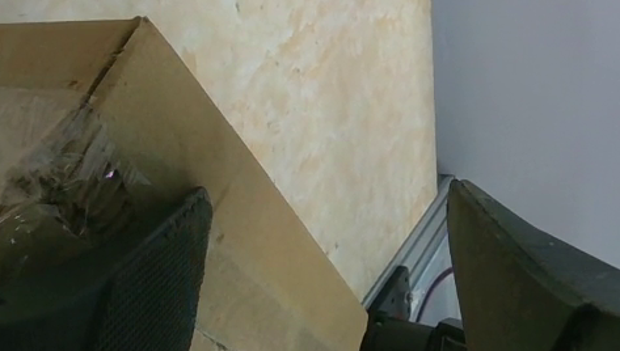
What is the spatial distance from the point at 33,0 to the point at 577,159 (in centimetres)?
65.0

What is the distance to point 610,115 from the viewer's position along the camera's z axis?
654mm

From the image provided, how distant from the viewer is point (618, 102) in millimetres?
644

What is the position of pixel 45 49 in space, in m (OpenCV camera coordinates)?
(-0.060, -0.029, 0.128)

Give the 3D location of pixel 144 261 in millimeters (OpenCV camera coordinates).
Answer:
(-28, 14, 99)

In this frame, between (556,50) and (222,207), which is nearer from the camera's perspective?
(222,207)

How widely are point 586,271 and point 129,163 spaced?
89 mm

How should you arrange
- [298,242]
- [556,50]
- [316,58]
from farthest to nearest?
[556,50], [316,58], [298,242]

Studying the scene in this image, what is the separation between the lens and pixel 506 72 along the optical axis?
2.270ft

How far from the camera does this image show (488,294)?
0.365ft

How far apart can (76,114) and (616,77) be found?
2.185 feet

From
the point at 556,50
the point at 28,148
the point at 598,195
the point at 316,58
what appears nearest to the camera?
the point at 28,148

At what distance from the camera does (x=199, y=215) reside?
0.139 metres

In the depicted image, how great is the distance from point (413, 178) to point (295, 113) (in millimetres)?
283

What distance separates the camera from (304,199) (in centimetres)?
44.0

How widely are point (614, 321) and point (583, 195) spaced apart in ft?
2.361

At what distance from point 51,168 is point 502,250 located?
0.083m

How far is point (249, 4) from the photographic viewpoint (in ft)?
1.139

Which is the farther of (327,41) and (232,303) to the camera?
(327,41)

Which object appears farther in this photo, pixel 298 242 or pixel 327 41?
pixel 327 41

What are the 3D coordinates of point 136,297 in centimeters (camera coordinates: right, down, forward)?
(-2.8, 2.0, 9.5)

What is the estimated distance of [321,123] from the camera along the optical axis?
451 millimetres

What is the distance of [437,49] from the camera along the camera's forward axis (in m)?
0.688
